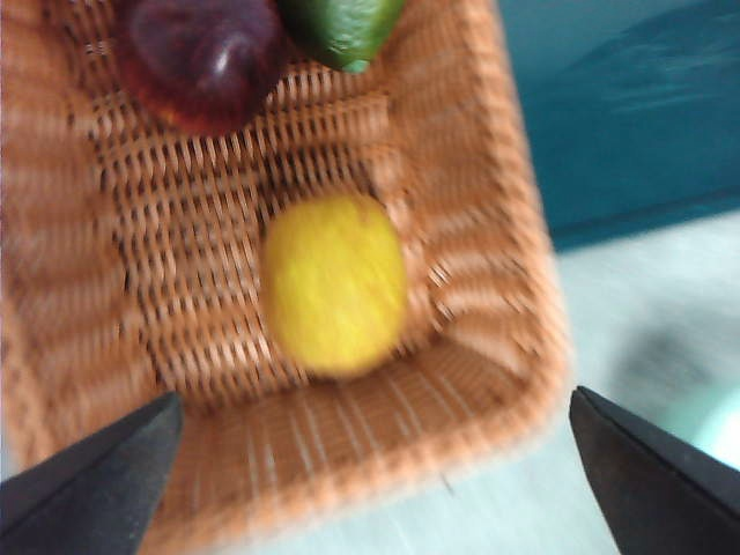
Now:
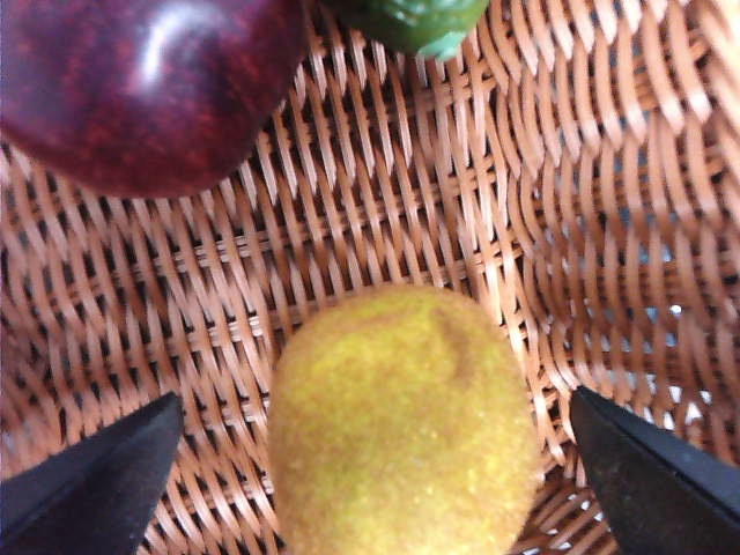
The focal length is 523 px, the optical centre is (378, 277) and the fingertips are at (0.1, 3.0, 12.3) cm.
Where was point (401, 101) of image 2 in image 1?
[337, 102]
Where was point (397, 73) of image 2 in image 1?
[335, 87]
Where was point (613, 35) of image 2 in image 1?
[445, 64]
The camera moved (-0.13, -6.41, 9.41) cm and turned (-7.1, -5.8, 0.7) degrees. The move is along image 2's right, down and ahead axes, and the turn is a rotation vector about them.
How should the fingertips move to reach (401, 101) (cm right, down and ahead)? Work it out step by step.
Match in image 1: (337, 102)
Lens distortion: small
Without the rotation = (337, 102) rotated by (7.1, 5.8, -0.7) degrees = (387, 27)
Disparity in y = 27 - 101 = -74 px
Pixels from centre = 27 - 277 = -250 px
Depth = (focal length × move down - pixels from centre × move ahead) / disparity = (523 × (-6.41) - (-250) × 9.41) / (-74) = (-3352.43 - (-2352.5)) / (-74) = -999.93 / (-74) = 13.5 cm
Right of the camera = (x - centre x) × depth / focal length = (401 - 378) × 13.5 / 523 = 0.6 cm
Down from the camera = (y - centre y) × depth / focal length = (101 - 277) × 13.5 / 523 = -4.5 cm
From the fingertips = (right, down, depth) - fingertips = (0.6, -4.5, 13.5) - (0.1, 3.0, 12.3) = (0.5, -7.5, 1.2) cm
Would closing now pinch that exact spot? no
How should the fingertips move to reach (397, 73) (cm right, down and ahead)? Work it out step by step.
Match in image 1: (335, 87)
Lens distortion: small
Without the rotation = (335, 87) rotated by (7.1, 5.8, -0.7) degrees = (384, 11)
Disparity in y = 11 - 73 = -62 px
Pixels from centre = 11 - 277 = -266 px
Depth = (focal length × move down - pixels from centre × move ahead) / disparity = (523 × (-6.41) - (-266) × 9.41) / (-62) = (-3352.43 - (-2503.06)) / (-62) = -849.37 / (-62) = 13.7 cm
Right of the camera = (x - centre x) × depth / focal length = (397 - 378) × 13.7 / 523 = 0.5 cm
Down from the camera = (y - centre y) × depth / focal length = (73 - 277) × 13.7 / 523 = -5.3 cm
From the fingertips = (right, down, depth) - fingertips = (0.5, -5.3, 13.7) - (0.1, 3.0, 12.3) = (0.4, -8.3, 1.4) cm
Would closing now pinch that exact spot? no
